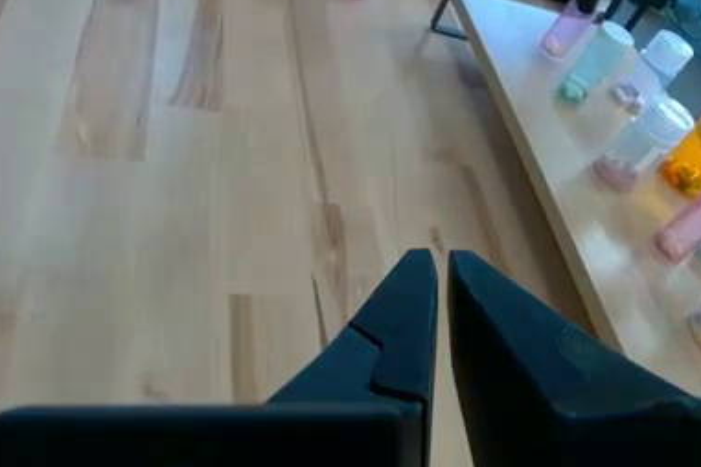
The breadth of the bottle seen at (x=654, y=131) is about 1.2 in.
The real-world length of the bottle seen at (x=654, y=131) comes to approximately 2.7 in.
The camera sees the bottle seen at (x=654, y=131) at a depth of 15.1 in.
